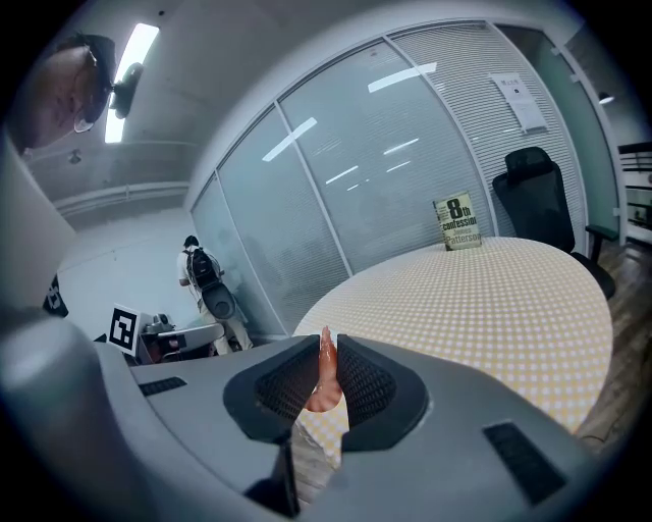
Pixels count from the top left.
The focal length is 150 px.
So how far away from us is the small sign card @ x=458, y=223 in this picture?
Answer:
Approximately 548 mm.
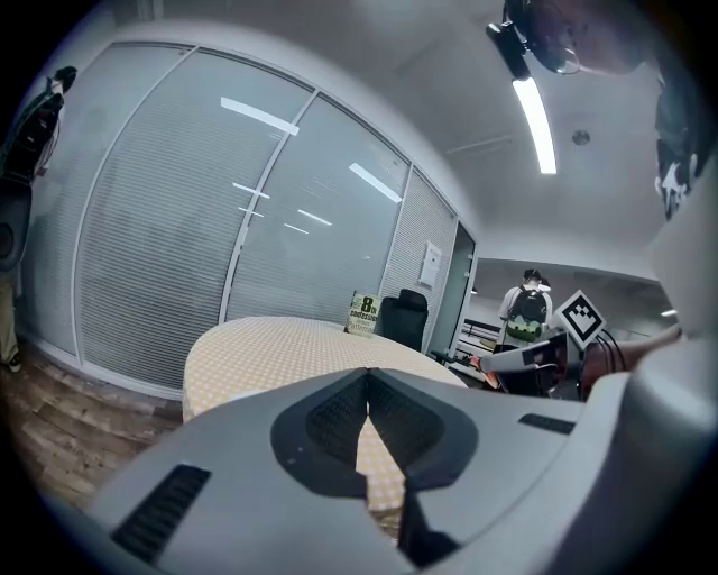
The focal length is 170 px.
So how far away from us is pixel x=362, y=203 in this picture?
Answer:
Approximately 1228 mm.
